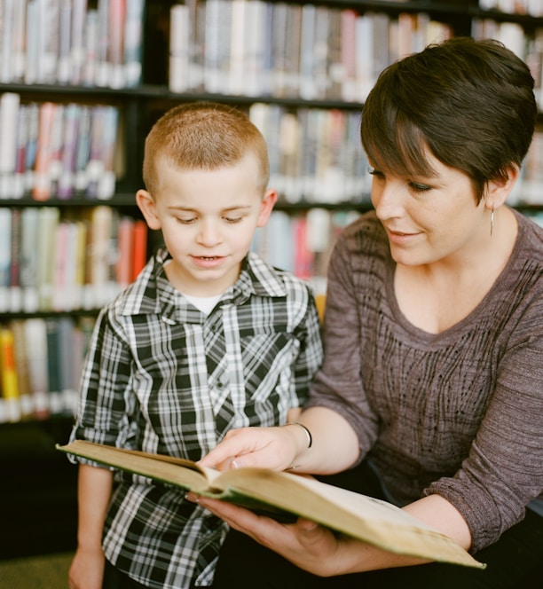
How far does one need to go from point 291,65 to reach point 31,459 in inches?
63.6

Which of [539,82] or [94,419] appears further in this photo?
[539,82]

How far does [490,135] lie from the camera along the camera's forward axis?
0.98 m

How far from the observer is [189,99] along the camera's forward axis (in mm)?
2102

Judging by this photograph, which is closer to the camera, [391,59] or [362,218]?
[362,218]

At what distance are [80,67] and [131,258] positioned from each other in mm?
594

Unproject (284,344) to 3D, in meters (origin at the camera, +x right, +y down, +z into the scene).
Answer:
(0.02, 0.09, 1.22)

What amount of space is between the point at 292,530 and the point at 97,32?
63.5 inches

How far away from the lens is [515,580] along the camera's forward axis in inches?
39.1

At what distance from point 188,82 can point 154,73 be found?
17 cm

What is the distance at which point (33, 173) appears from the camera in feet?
6.43

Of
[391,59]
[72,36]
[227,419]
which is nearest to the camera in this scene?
[227,419]

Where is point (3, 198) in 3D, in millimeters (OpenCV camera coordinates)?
(-791, -284, 1930)

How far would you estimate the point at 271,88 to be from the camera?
216 centimetres

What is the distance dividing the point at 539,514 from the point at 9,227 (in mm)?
1599

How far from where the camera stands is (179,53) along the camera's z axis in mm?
2031

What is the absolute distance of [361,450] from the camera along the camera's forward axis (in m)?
1.23

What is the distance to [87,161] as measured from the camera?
2.00 m

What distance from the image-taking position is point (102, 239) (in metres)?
2.06

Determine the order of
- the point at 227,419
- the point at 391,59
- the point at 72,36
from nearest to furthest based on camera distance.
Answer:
the point at 227,419, the point at 72,36, the point at 391,59

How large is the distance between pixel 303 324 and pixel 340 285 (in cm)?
11

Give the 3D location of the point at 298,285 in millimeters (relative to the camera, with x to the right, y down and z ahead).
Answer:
(52, -18, 1261)

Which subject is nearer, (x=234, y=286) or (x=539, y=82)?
(x=234, y=286)
